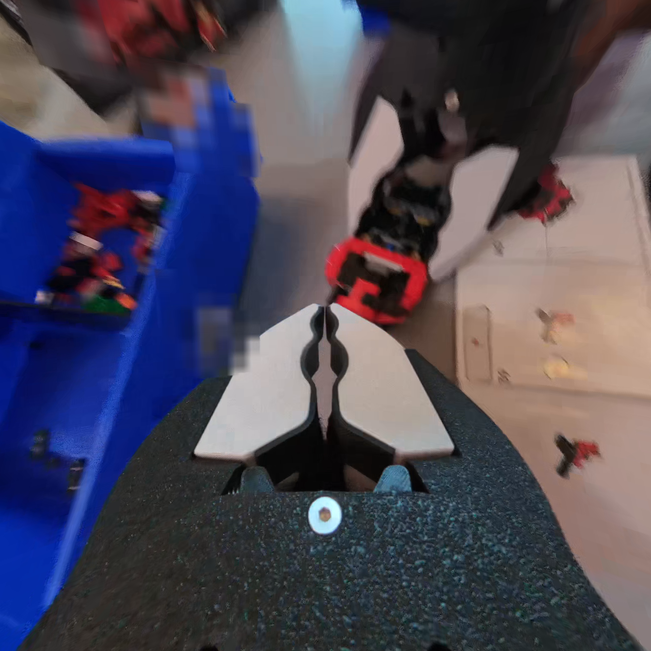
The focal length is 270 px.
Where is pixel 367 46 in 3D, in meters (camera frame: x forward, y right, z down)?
(0.287, 0.044, -0.293)

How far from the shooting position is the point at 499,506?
2.13 inches

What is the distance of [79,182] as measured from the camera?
0.821 feet

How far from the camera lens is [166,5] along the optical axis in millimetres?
280

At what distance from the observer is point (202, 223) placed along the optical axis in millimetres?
152

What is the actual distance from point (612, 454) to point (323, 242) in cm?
23.5

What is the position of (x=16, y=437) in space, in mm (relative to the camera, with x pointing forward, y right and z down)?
(219, -247, 90)

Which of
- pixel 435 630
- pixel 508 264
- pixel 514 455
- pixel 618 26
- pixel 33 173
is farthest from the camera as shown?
pixel 33 173

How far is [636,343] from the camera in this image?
0.175m

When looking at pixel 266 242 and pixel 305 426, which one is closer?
pixel 305 426

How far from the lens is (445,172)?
0.236 meters

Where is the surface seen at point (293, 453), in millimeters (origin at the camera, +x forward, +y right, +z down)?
(70, -8, 33)

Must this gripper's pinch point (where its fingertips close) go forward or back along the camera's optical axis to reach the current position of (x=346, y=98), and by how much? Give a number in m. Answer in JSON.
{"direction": "forward", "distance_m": 0.128}

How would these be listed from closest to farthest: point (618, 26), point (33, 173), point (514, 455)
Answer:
1. point (514, 455)
2. point (618, 26)
3. point (33, 173)

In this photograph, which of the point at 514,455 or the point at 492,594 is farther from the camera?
the point at 514,455

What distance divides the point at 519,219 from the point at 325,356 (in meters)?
0.182

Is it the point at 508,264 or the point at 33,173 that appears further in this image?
the point at 33,173

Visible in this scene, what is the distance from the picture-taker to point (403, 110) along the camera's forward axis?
0.497 feet

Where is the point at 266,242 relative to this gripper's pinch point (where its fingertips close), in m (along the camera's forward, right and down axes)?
(0.096, -0.052, -0.065)

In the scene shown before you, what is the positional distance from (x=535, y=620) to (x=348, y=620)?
0.026 m

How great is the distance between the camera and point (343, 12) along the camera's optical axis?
1.008ft

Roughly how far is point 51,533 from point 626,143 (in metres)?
0.488

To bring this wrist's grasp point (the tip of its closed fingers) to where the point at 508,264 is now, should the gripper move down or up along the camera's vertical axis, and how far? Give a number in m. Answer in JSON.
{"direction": "up", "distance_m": 0.036}

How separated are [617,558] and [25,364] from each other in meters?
0.437

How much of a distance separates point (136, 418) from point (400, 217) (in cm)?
22.0

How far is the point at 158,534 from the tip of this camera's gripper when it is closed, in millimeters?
111

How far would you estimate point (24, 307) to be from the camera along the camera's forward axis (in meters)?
0.163
